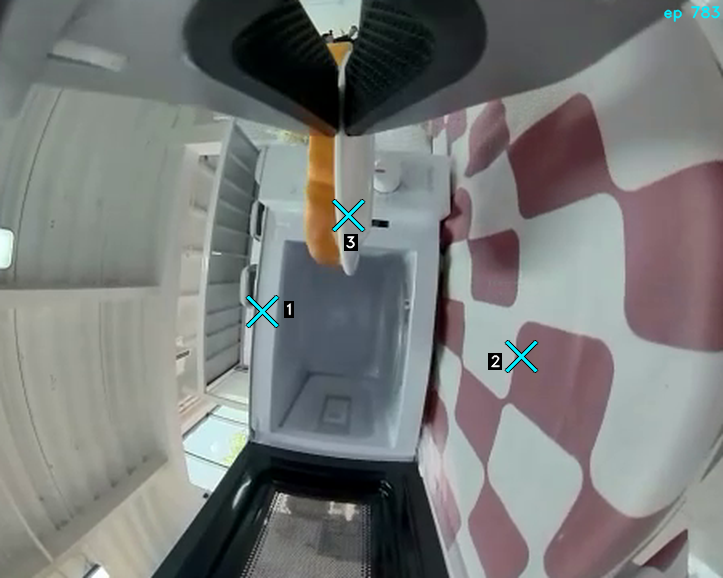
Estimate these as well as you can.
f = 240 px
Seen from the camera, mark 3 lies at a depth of 0.121 m.
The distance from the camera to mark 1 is 0.302 m.
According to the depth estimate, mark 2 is 0.159 m from the camera.
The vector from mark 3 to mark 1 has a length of 0.229 m.
